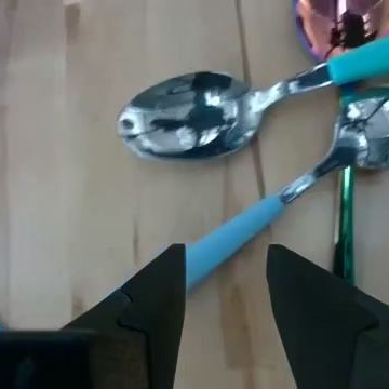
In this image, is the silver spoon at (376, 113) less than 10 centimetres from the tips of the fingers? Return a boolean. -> true
